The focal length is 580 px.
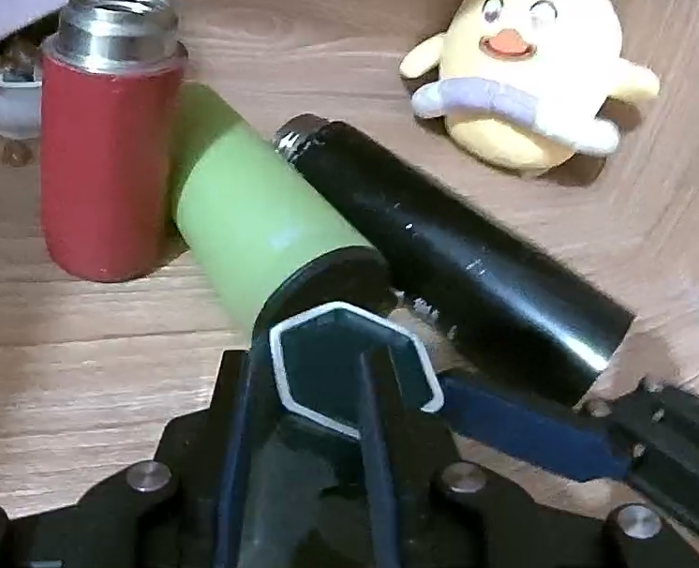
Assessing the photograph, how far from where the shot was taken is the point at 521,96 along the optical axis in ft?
1.261

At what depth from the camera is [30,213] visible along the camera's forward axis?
0.893 ft

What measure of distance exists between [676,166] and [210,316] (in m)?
0.391

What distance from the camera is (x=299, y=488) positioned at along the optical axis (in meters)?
0.133

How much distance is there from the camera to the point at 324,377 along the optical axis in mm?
141

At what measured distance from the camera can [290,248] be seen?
217 millimetres

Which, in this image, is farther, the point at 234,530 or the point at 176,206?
the point at 176,206

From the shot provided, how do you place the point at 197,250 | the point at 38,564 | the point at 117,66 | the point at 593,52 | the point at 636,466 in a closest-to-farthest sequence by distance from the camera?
the point at 38,564
the point at 636,466
the point at 117,66
the point at 197,250
the point at 593,52

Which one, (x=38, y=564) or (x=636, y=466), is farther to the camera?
(x=636, y=466)

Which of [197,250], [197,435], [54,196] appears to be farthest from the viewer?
[197,250]

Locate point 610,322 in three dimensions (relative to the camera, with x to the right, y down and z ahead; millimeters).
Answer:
(116, 19, 237)

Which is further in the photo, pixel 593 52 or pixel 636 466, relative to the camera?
pixel 593 52

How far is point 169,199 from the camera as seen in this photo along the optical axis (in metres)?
0.264

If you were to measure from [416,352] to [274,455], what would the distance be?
46 mm

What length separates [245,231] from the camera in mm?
229

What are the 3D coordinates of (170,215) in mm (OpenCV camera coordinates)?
(-90, -34, 277)

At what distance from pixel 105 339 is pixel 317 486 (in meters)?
0.140

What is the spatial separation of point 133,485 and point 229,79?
417 millimetres

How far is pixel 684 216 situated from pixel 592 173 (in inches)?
4.19

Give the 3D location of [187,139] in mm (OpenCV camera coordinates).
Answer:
(-78, -69, 263)

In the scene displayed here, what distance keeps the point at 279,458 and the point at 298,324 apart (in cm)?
3.6

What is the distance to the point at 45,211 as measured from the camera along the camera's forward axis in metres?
0.233

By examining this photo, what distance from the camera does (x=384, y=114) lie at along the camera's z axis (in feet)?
1.623
